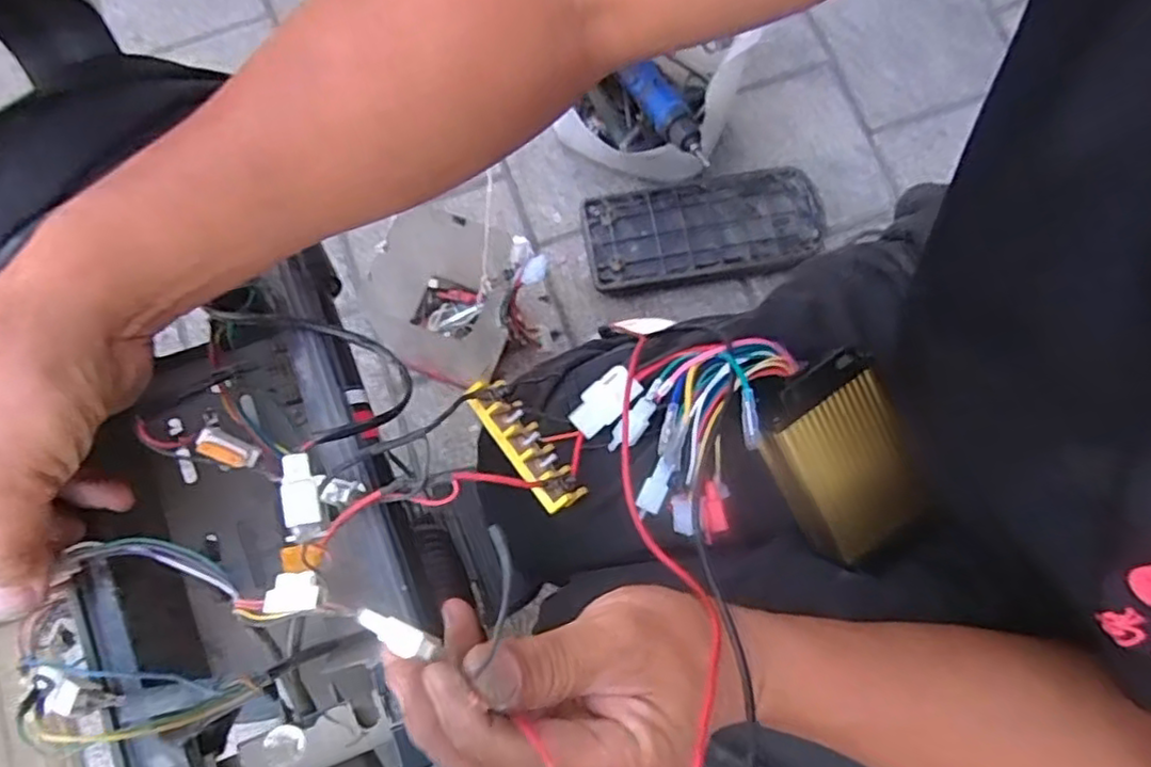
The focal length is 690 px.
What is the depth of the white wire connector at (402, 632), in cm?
25.5
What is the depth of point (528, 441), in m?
0.360
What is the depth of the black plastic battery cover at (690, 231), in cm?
88.2
